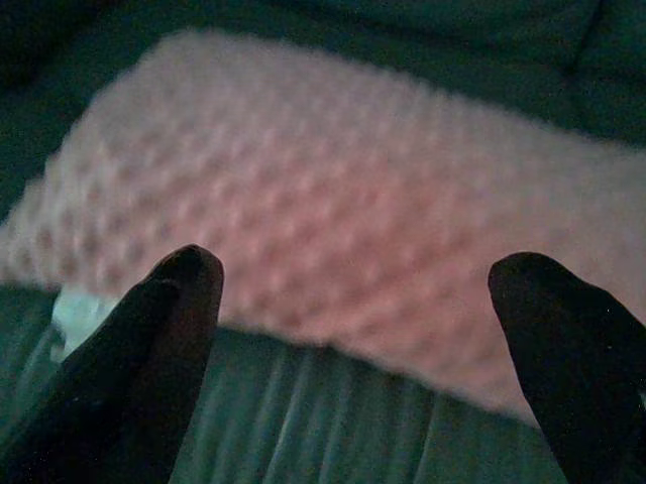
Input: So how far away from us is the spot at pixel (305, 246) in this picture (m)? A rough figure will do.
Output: about 0.18 meters
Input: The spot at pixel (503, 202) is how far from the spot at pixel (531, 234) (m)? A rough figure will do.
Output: about 0.02 meters
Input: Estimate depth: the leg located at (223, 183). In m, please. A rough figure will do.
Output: I don't see any leg in this image.
